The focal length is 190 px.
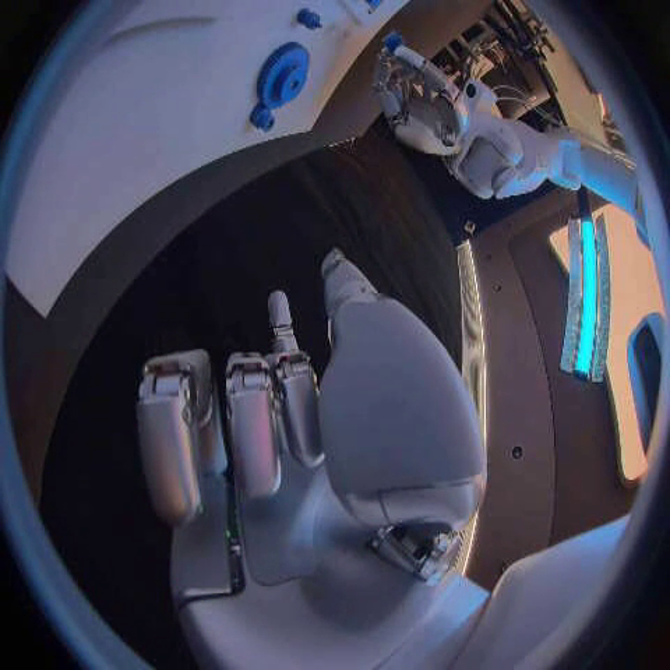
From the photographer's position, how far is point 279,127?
0.585ft
